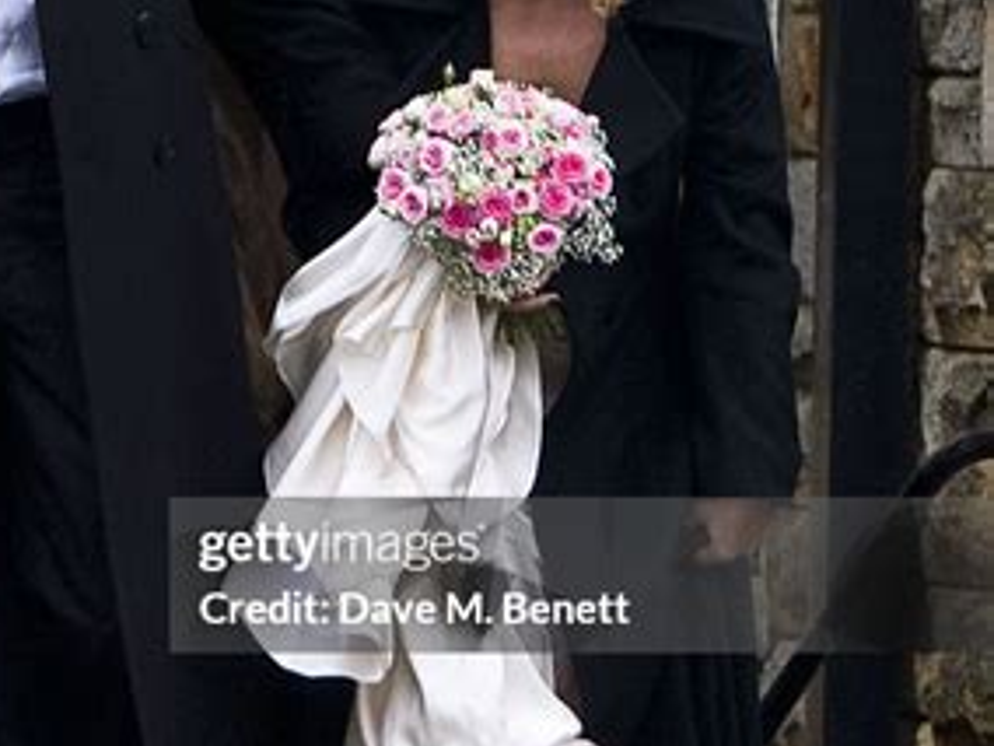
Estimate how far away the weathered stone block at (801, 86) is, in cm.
1954.7
